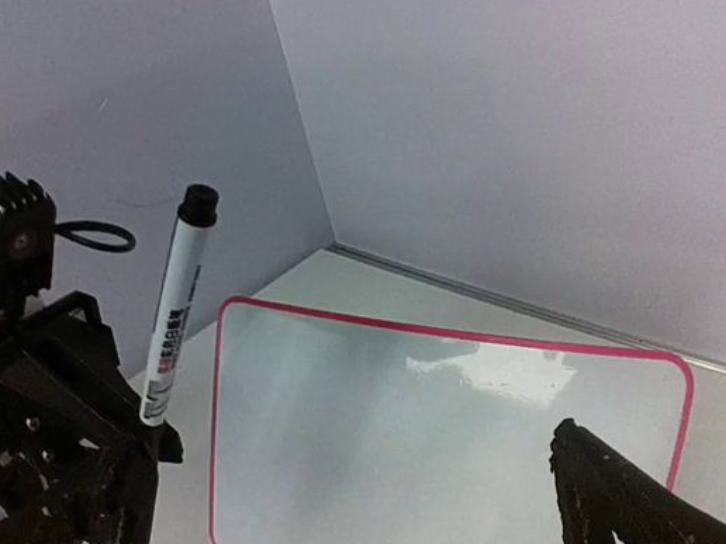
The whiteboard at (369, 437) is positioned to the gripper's right.
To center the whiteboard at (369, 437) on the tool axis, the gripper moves 14 mm right and 236 mm down.
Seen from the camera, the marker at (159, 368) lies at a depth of 153 mm.
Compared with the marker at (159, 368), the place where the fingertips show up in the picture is lower.
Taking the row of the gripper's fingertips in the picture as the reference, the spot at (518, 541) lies below it.
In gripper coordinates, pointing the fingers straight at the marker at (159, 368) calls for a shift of 67 mm left and 26 mm down.
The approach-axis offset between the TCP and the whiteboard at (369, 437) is 191 mm.
